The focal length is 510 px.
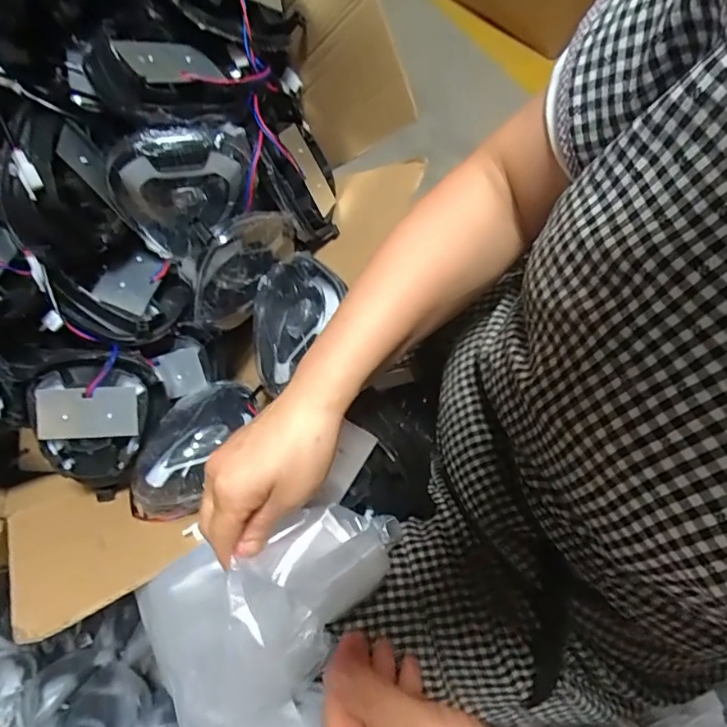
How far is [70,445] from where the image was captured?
0.516 meters

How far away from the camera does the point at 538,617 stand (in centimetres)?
39.6

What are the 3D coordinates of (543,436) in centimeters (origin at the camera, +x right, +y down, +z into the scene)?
(10.5, 4.3, 29.4)

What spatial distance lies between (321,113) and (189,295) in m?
0.280

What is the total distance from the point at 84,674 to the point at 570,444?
65.7cm

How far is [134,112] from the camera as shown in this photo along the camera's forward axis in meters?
0.456

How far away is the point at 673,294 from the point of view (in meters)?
0.215

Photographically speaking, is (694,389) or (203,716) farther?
(203,716)

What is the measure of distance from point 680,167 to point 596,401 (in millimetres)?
111

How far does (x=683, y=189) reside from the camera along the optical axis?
0.217m

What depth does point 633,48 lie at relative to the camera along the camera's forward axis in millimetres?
250

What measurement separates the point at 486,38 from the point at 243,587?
1265mm

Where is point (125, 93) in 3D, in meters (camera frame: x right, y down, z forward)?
(-0.210, -0.238, 0.446)

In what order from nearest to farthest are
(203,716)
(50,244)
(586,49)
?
(586,49), (203,716), (50,244)

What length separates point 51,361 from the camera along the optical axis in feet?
1.673

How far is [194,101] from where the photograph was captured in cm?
48.0

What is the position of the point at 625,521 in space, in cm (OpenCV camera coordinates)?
(12.9, 7.8, 24.8)

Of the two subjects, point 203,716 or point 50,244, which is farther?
point 50,244

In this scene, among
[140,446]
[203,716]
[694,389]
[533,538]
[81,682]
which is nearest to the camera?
[694,389]

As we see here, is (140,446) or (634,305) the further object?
(140,446)

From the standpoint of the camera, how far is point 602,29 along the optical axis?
268 mm

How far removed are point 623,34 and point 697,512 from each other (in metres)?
0.232

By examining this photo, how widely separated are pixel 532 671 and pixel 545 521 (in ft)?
0.433
